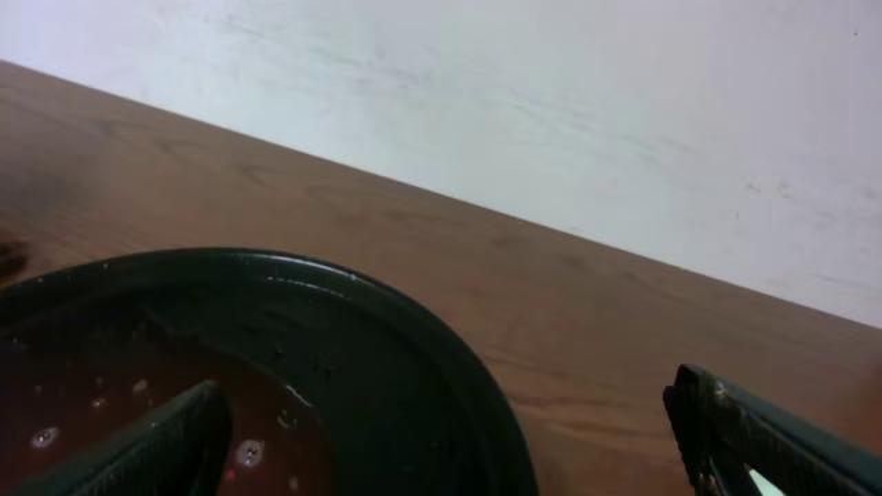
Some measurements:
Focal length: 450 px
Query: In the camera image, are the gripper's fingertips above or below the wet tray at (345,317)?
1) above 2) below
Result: 2)
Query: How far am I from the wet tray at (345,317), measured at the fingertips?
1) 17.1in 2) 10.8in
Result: 2)
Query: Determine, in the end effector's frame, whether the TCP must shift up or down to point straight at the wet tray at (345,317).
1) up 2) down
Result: 2)
